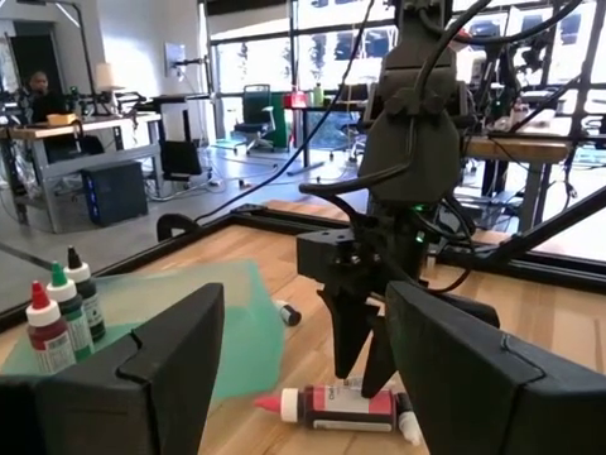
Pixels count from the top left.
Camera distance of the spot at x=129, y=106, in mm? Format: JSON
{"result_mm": 3488}
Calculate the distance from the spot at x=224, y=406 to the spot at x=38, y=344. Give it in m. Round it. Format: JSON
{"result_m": 0.18}
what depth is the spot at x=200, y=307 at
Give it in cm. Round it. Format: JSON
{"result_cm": 9}
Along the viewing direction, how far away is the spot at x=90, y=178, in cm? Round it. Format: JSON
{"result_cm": 311}
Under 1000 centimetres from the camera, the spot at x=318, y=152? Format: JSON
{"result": true}
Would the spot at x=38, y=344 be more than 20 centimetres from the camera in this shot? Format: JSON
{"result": true}
